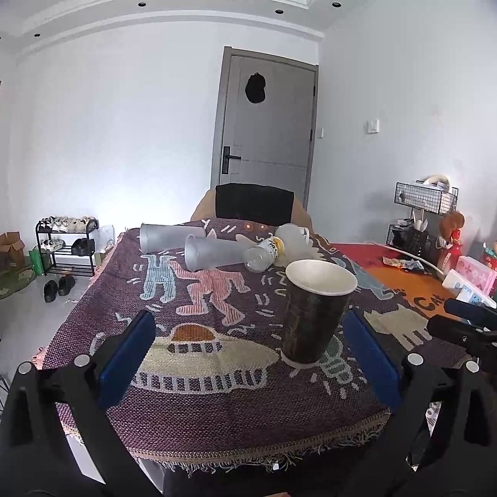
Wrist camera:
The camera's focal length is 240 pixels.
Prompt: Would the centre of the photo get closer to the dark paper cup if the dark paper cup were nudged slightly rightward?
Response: no

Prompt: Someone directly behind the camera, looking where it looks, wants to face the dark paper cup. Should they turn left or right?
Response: right

